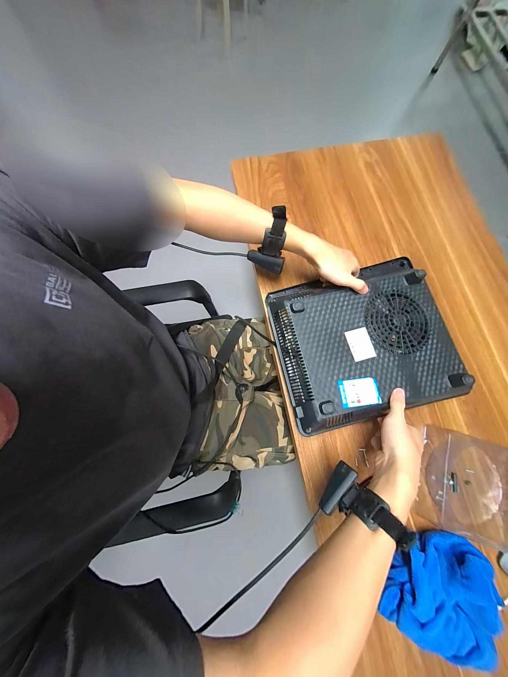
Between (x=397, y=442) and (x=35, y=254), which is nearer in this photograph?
(x=35, y=254)

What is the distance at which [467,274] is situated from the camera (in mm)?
522

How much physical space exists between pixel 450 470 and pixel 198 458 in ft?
1.755

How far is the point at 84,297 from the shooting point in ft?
0.829

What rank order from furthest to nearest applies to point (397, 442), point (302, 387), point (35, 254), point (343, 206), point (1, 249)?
1. point (343, 206)
2. point (302, 387)
3. point (397, 442)
4. point (35, 254)
5. point (1, 249)

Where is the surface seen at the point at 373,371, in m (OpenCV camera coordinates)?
(0.209, 0.058, 0.382)

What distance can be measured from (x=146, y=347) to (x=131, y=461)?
154mm

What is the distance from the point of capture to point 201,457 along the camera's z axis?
546mm

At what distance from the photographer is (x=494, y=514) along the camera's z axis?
415 millimetres

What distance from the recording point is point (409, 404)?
402mm

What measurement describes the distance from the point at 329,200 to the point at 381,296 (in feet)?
0.974

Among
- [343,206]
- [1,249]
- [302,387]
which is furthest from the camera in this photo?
[343,206]

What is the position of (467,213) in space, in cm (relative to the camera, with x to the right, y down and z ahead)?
(53.8, -31.6, 55.1)

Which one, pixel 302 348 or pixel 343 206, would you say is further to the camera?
pixel 343 206

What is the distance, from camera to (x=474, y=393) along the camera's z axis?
46.4 cm

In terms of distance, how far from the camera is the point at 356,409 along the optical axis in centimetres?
36.6

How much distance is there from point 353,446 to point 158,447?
353mm

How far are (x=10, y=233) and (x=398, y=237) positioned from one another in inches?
26.76

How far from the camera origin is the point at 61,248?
0.809 ft

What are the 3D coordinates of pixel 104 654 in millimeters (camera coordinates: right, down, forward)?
(-112, 236, 164)

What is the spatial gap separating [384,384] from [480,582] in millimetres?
311

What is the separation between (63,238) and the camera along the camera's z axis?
248mm

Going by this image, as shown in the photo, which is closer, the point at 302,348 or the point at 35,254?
the point at 35,254
